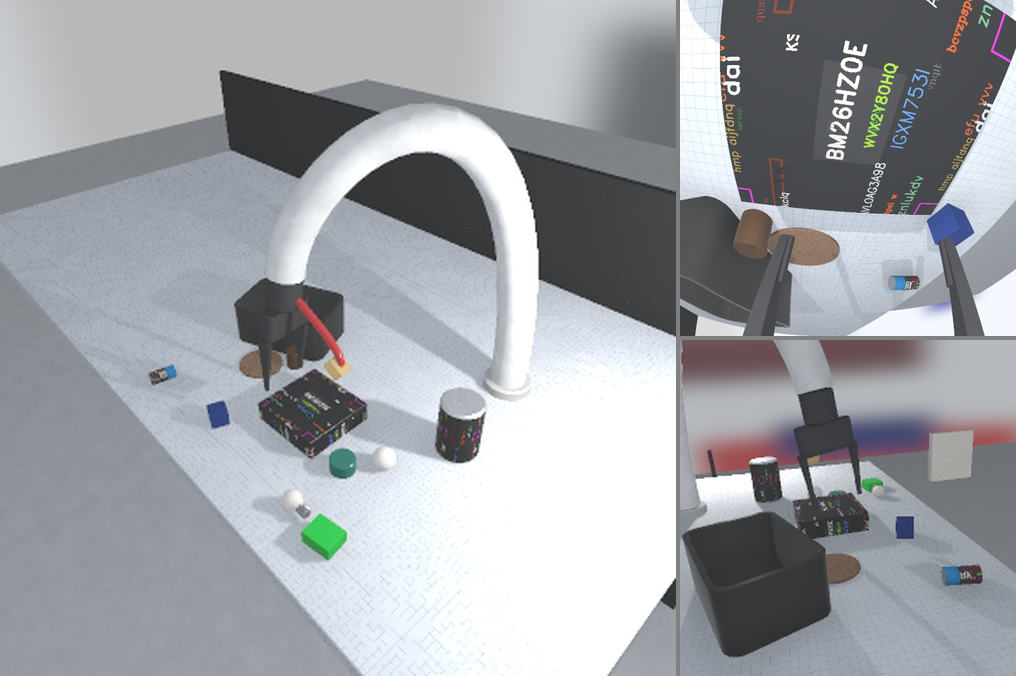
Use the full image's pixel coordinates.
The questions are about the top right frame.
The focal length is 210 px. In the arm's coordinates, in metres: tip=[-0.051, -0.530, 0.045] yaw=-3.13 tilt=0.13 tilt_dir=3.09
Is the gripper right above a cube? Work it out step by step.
Cube: pixel (950, 225)
Going straight down, the gripper lands at: (861, 204)
Offset right in the image ≈ 0.090 m
Offset up in the image ≈ -0.062 m
Image right, in the arm's axes = (cos(yaw), sin(yaw)) = (cos(-3.13), sin(-3.13)) = (-1.000, -0.012)
Image up, in the arm's axes = (-sin(yaw), cos(yaw)) = (0.012, -1.000)
Move = offset right · image right + offset up · image up = 0.090 · (-1.000, -0.012) + (-0.062) · (0.012, -1.000) = (-0.091, 0.061) m
Target = tip + move = (-0.051, -0.530) + (-0.091, 0.061) = (-0.142, -0.469) m
Length of the move = √((-0.091)² + 0.061²) = 0.110 m
Lined up (within 0.02 m)? 0.110 ≥ 0.02, so no
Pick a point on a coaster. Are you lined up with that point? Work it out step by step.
Coaster: pixel (808, 246)
Going straight down, the gripper lands at: (861, 204)
Offset right in the image ≈ -0.059 m
Offset up in the image ≈ -0.110 m
Image right, in the arm's axes = (cos(yaw), sin(yaw)) = (cos(-3.13), sin(-3.13)) = (-1.000, -0.012)
Image up, in the arm's axes = (-sin(yaw), cos(yaw)) = (0.012, -1.000)
Move = offset right · image right + offset up · image up = -0.059 · (-1.000, -0.012) + (-0.110) · (0.012, -1.000) = (0.058, 0.111) m
Target = tip + move = (-0.051, -0.530) + (0.058, 0.111) = (0.007, -0.419) m
Length of the move = √(0.058² + 0.111²) = 0.125 m
Lined up (within 0.02 m)? 0.125 ≥ 0.02, so no
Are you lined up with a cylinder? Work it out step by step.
Cylinder: pixel (753, 234)
Going straight down, the gripper lands at: (861, 204)
Offset right in the image ≈ -0.097 m
Offset up in the image ≈ -0.046 m
Image right, in the arm's axes = (cos(yaw), sin(yaw)) = (cos(-3.13), sin(-3.13)) = (-1.000, -0.012)
Image up, in the arm's axes = (-sin(yaw), cos(yaw)) = (0.012, -1.000)
Move = offset right · image right + offset up · image up = -0.097 · (-1.000, -0.012) + (-0.046) · (0.012, -1.000) = (0.096, 0.047) m
Target = tip + move = (-0.051, -0.530) + (0.096, 0.047) = (0.045, -0.483) m
Length of the move = √(0.096² + 0.047²) = 0.107 m
Lined up (within 0.02 m)? 0.107 ≥ 0.02, so no
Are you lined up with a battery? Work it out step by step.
Battery: pixel (903, 283)
Going straight down, the gripper lands at: (861, 204)
Offset right in the image ≈ 0.070 m
Offset up in the image ≈ -0.241 m
Image right, in the arm's axes = (cos(yaw), sin(yaw)) = (cos(-3.13), sin(-3.13)) = (-1.000, -0.012)
Image up, in the arm's axes = (-sin(yaw), cos(yaw)) = (0.012, -1.000)
Move = offset right · image right + offset up · image up = 0.070 · (-1.000, -0.012) + (-0.241) · (0.012, -1.000) = (-0.073, 0.240) m
Target = tip + move = (-0.051, -0.530) + (-0.073, 0.240) = (-0.124, -0.290) m
Length of the move = √((-0.073)² + 0.240²) = 0.251 m
Lined up (within 0.02 m)? 0.251 ≥ 0.02, so no
